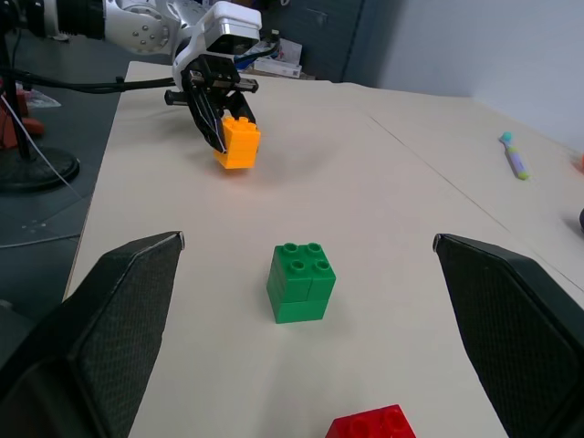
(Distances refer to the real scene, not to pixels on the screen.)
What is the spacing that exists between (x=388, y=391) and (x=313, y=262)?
3.19 inches

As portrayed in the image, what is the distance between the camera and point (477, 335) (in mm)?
79

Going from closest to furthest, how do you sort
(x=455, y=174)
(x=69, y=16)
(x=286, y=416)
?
(x=286, y=416) < (x=69, y=16) < (x=455, y=174)

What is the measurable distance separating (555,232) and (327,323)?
31.4 cm

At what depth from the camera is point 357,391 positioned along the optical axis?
19.1 centimetres

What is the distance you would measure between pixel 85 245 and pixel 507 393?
25.0 cm

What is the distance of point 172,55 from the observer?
38.9cm

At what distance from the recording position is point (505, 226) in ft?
1.239

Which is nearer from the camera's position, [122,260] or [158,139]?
[122,260]

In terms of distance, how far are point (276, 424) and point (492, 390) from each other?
0.409 feet

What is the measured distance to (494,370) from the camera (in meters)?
0.073

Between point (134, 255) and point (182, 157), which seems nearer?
point (134, 255)

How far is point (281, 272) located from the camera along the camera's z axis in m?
0.211

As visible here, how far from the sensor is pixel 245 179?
355 mm

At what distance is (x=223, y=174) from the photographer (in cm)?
35.6

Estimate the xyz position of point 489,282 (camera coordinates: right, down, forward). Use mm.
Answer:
(42, 14, 76)

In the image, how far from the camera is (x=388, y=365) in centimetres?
20.9

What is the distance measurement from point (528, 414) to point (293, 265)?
0.492ft

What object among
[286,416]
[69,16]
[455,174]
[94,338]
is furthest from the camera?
[455,174]

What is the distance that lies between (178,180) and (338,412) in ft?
0.781

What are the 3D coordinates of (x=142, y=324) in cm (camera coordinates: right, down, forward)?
(-2.9, 2.2, 7.2)

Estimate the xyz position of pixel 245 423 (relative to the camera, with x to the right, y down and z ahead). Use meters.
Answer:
(-0.020, 0.097, 0.167)

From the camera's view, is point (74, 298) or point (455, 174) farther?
point (455, 174)
